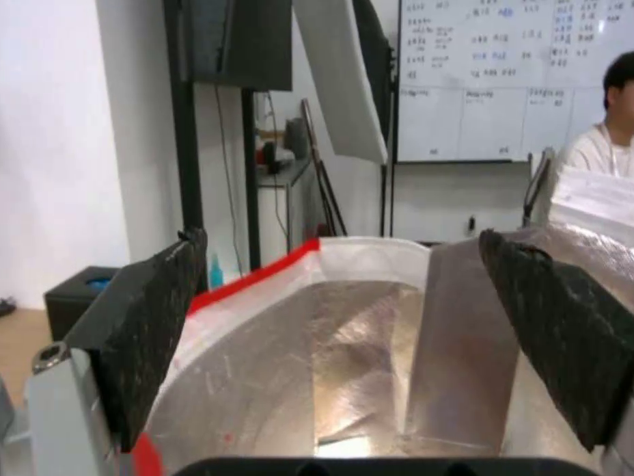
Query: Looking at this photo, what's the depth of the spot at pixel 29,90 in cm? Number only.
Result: 69.4
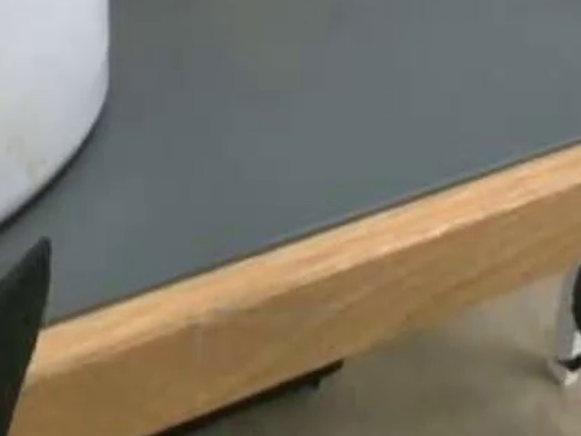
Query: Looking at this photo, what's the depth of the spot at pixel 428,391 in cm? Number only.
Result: 124.4
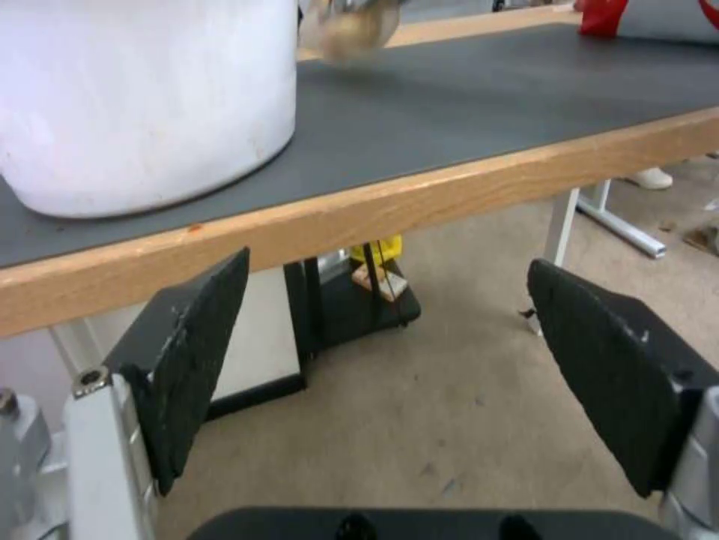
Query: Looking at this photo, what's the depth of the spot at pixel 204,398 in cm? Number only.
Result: 10.0
